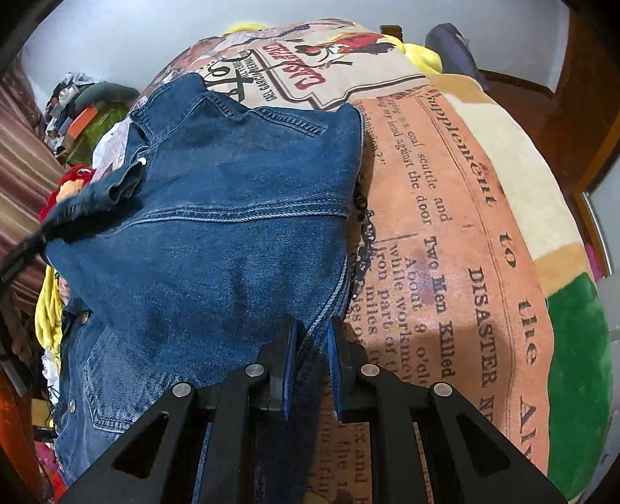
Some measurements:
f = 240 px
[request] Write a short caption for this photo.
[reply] A black gripper reaches toward a denim garment on a bed in a cluttered room.
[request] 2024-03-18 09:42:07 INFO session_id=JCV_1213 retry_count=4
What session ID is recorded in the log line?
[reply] JCV_1213
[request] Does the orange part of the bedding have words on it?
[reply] Yes, the orange part is covered with printed words.
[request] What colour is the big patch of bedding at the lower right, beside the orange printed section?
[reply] Green
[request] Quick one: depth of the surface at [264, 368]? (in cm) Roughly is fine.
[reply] Looking through the camera, the surface at [264, 368] is about 8 cm away.
